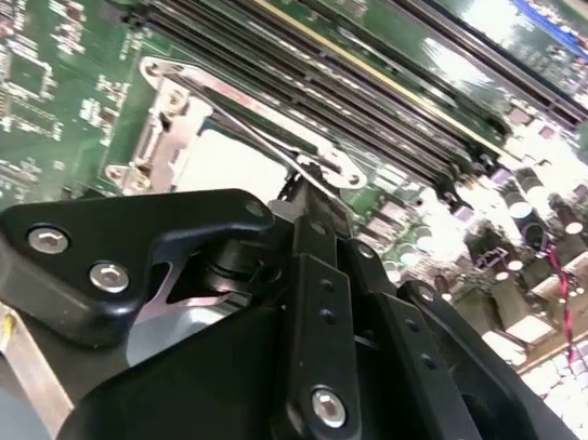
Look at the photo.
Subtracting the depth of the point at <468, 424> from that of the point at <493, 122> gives 88 millimeters.
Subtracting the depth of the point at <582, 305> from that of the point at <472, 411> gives -98 millimeters.
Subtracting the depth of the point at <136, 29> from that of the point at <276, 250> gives -41 millimeters.
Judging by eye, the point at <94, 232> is 81 millimeters from the camera.
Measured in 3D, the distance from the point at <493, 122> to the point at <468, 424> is 122 millimeters.
